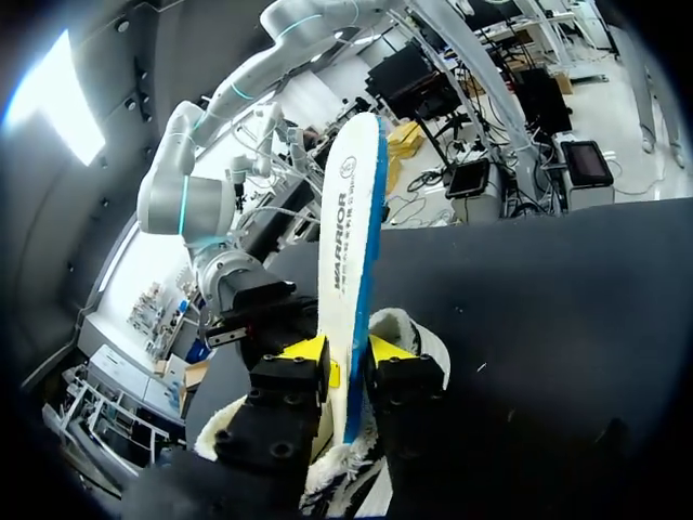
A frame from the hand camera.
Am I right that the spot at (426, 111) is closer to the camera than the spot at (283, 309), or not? No.
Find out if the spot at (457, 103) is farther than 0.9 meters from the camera Yes.
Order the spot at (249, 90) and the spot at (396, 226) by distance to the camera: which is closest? The spot at (249, 90).
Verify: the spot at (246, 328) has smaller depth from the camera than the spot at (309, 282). Yes.
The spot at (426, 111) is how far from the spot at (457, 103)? 0.319 meters.
